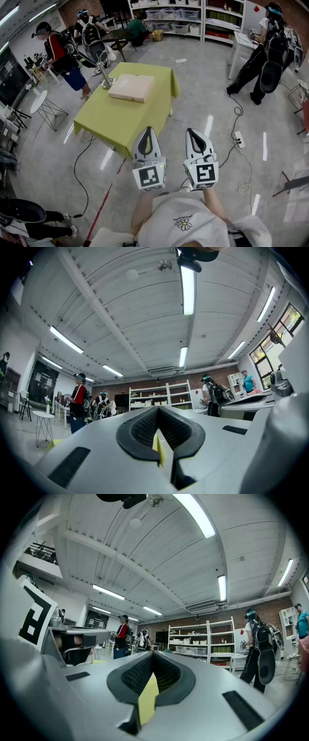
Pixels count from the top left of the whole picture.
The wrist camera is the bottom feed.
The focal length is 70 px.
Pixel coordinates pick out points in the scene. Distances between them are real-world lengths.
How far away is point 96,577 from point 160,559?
2325mm

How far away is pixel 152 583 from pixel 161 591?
28.92 inches

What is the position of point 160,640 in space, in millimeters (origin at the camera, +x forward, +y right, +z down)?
(4527, 420, 1561)

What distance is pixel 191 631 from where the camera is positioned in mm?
3580

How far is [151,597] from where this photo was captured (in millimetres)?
3137

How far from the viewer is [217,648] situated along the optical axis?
7.351ft

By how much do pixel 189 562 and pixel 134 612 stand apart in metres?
4.533

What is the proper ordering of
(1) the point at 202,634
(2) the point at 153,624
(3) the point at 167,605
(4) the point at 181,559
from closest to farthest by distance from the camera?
(4) the point at 181,559 < (1) the point at 202,634 < (3) the point at 167,605 < (2) the point at 153,624

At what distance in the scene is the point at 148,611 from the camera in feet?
15.658

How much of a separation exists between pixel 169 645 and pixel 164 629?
1.141 m

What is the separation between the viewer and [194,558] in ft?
4.391

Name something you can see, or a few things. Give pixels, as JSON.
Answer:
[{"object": "yellow-green cloth", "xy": [147, 699]}]

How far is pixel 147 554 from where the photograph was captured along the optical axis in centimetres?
141.1

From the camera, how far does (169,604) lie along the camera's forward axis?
358.9 centimetres

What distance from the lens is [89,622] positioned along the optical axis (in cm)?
430.1

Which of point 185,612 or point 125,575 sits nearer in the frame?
point 125,575

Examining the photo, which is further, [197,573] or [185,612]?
[185,612]

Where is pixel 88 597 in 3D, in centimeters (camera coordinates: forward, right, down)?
(341.4, -392.3, -110.9)
